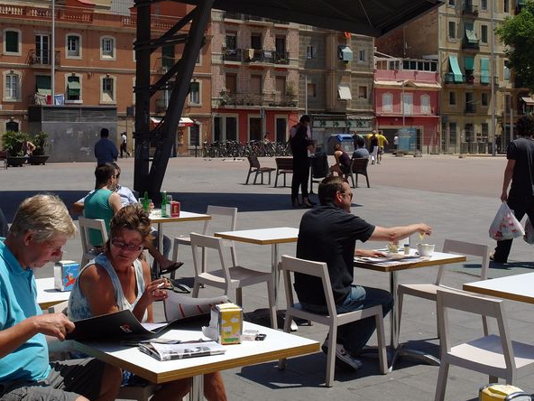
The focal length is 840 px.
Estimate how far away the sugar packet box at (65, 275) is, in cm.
520.3
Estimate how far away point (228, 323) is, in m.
3.732
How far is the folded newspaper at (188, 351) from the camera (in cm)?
357.8
